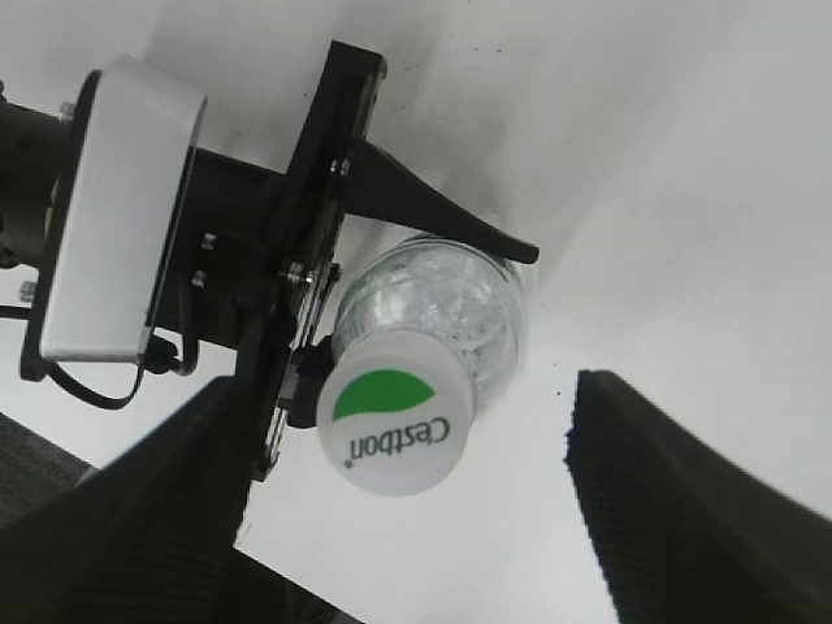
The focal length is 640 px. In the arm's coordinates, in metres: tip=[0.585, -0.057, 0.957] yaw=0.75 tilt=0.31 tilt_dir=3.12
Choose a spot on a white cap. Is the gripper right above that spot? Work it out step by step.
White cap: pixel (397, 395)
Where the gripper would land: (422, 404)
Offset right in the image: about -0.006 m
Offset up in the image: about 0.001 m
Image right, in the arm's axes = (cos(yaw), sin(yaw)) = (cos(0.75), sin(0.75)) = (0.732, 0.682)
Image up, in the arm's axes = (-sin(yaw), cos(yaw)) = (-0.682, 0.732)
Move = offset right * image right + offset up * image up = -0.006 * (0.732, 0.682) + 0.001 * (-0.682, 0.732) = (-0.005, -0.003) m
New position = tip + move = (0.585, -0.057) + (-0.005, -0.003) = (0.580, -0.060) m
Length of the move = sqrt((-0.005)^2 + (-0.003)^2) = 0.006 m
Lined up (within 0.02 m)? 0.006 < 0.02, so yes
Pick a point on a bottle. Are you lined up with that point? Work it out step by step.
Bottle: pixel (429, 338)
Where the gripper would land: (422, 404)
Offset right in the image: about -0.002 m
Offset up in the image: about 0.008 m
Image right, in the arm's axes = (cos(yaw), sin(yaw)) = (cos(0.75), sin(0.75)) = (0.732, 0.682)
Image up, in the arm's axes = (-sin(yaw), cos(yaw)) = (-0.682, 0.732)
Move = offset right * image right + offset up * image up = -0.002 * (0.732, 0.682) + 0.008 * (-0.682, 0.732) = (-0.007, 0.004) m
New position = tip + move = (0.585, -0.057) + (-0.007, 0.004) = (0.578, -0.053) m
Length of the move = sqrt((-0.007)^2 + 0.004^2) = 0.008 m
Lined up (within 0.02 m)? 0.008 < 0.02, so yes
